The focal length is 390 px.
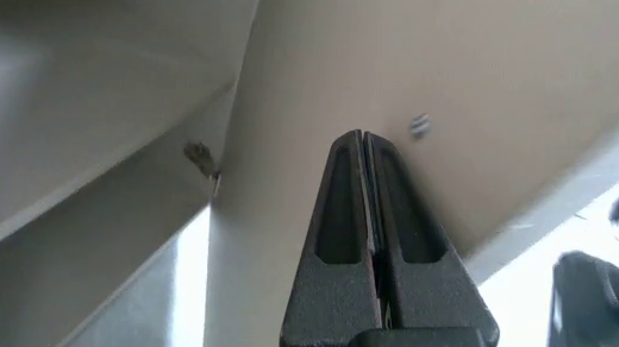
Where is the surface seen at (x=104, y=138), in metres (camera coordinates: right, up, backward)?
(-0.210, 0.037, -0.409)

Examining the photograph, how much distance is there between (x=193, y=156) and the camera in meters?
0.67

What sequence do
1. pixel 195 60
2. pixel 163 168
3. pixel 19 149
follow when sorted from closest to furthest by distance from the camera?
pixel 19 149 < pixel 195 60 < pixel 163 168

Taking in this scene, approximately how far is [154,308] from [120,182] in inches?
8.95

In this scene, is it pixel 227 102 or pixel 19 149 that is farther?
pixel 227 102

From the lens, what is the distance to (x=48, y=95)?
41.9 centimetres

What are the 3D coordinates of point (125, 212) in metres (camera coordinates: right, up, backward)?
(-0.309, -0.065, -0.674)

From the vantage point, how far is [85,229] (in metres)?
0.63

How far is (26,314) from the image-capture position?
54.0 centimetres

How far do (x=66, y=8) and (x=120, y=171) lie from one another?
0.28 meters

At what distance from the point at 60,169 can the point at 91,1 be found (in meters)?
0.29

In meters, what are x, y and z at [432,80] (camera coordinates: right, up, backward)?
(0.046, 0.035, -0.139)

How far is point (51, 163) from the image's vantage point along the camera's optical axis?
1.224ft

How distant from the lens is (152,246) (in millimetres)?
661

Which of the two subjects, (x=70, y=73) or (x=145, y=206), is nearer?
(x=70, y=73)

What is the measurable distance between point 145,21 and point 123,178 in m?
0.29

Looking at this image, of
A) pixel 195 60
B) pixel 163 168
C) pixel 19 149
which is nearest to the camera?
pixel 19 149

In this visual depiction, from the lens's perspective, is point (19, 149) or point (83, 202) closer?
point (19, 149)

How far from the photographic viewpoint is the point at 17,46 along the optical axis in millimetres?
445

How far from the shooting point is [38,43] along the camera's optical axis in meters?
0.46

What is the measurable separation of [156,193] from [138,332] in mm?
236

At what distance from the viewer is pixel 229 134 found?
587mm

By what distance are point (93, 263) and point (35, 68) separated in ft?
1.01
